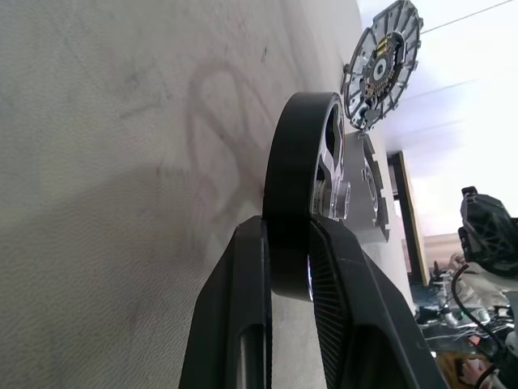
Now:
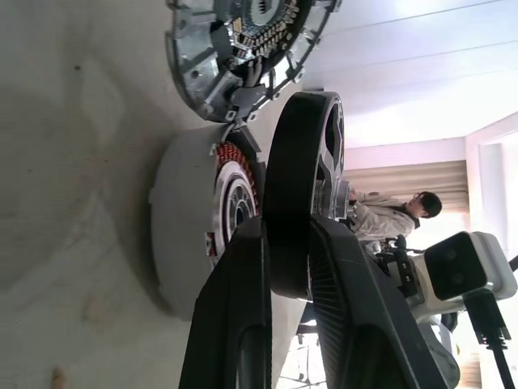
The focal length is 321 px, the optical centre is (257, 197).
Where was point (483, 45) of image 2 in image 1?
out of view
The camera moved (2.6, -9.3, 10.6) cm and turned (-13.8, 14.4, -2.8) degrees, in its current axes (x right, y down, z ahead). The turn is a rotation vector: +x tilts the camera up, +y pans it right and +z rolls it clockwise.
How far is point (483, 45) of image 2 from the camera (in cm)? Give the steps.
Same point in image 1: out of view, so can't triangulate
Depth ≈ 92.7 cm
